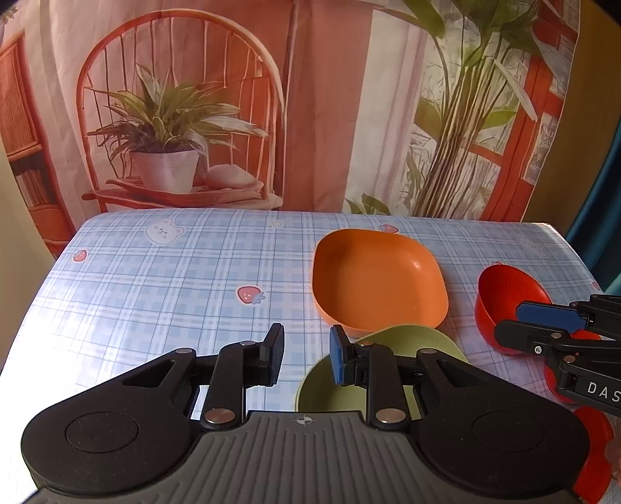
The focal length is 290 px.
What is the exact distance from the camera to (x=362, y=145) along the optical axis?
429 mm

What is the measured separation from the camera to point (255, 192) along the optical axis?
0.502 metres

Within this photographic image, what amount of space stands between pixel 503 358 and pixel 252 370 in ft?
0.938

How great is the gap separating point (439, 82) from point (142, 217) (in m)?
0.498

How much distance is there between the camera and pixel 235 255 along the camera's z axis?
34.1cm

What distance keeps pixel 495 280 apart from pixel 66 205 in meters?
0.826

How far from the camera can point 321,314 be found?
0.842 ft

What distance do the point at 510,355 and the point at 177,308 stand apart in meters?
0.363

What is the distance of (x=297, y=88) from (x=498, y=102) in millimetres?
322

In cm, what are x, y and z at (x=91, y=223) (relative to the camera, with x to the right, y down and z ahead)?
(-34.8, -5.9, 38.0)

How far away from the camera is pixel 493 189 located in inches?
17.25

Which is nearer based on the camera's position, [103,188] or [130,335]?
[130,335]

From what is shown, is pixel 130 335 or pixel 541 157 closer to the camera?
pixel 130 335

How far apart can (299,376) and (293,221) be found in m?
0.224

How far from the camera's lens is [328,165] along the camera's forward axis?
461mm

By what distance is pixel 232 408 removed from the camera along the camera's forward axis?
6.1 centimetres

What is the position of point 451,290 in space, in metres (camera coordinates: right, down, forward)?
(0.178, 0.037, 0.316)

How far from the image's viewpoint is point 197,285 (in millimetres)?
304

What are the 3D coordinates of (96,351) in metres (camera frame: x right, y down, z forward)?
(-0.210, 0.094, 0.227)

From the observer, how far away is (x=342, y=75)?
1.140 feet

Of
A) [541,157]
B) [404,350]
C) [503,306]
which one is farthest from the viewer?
[541,157]

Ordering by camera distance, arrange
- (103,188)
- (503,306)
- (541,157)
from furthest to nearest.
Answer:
(103,188)
(541,157)
(503,306)

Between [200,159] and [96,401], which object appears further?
[200,159]
